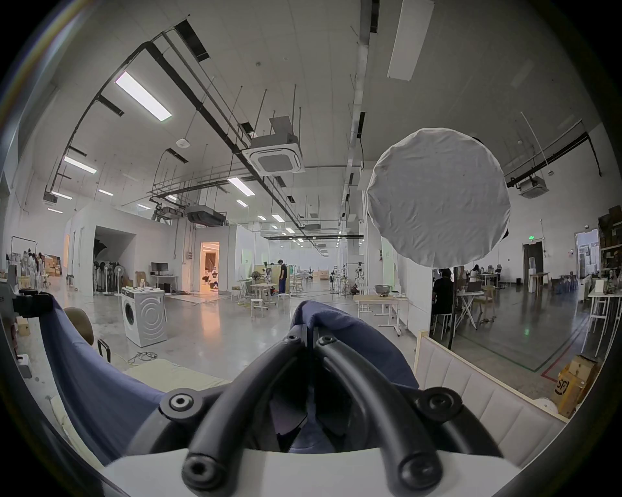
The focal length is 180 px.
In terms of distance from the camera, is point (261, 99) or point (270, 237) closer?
point (261, 99)

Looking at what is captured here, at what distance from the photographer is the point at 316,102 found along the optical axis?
11.859 feet

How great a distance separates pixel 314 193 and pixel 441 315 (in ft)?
23.929

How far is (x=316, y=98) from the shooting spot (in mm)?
3485

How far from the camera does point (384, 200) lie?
3.175 ft

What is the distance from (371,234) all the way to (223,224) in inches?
236.08

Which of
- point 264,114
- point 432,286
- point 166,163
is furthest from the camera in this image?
point 166,163

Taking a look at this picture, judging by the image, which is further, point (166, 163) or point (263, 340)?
point (166, 163)

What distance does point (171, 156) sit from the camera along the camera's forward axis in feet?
16.133

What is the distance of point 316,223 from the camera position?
8.311 metres

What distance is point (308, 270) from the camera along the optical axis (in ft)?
25.137

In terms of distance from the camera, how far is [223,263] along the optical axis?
7011 mm

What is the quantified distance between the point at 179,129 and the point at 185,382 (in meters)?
6.219

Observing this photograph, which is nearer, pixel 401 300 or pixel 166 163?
pixel 401 300

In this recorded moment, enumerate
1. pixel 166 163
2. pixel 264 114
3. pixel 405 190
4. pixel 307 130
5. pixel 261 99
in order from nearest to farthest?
1. pixel 405 190
2. pixel 261 99
3. pixel 264 114
4. pixel 307 130
5. pixel 166 163

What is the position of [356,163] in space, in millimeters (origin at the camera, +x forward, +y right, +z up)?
(6123, 1638, 3091)

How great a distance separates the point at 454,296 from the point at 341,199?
7447 millimetres

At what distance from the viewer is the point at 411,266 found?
10.214ft

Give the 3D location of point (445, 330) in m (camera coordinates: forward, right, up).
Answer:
(2.563, 2.462, -1.497)

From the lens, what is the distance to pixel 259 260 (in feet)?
26.064

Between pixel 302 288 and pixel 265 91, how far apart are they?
22.419 ft

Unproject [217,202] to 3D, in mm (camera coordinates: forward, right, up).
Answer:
(7165, -4085, 2025)

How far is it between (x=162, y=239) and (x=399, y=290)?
8.600m
